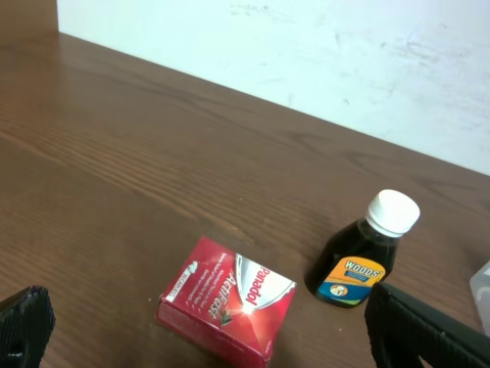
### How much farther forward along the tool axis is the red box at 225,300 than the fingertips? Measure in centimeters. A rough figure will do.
11

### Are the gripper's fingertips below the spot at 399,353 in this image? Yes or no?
no

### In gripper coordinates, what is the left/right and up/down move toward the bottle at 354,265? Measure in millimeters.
right by 121, then down by 99

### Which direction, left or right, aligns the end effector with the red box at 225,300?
right

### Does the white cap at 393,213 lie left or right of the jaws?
right

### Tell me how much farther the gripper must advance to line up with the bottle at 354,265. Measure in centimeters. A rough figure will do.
14

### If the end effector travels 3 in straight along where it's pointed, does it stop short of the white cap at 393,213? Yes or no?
yes

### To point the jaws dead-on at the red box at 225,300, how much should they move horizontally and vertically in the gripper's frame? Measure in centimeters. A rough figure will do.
right by 2, then down by 11

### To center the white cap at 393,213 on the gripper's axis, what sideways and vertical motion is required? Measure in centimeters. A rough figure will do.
right by 13, then down by 5

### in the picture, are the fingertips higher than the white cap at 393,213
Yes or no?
no

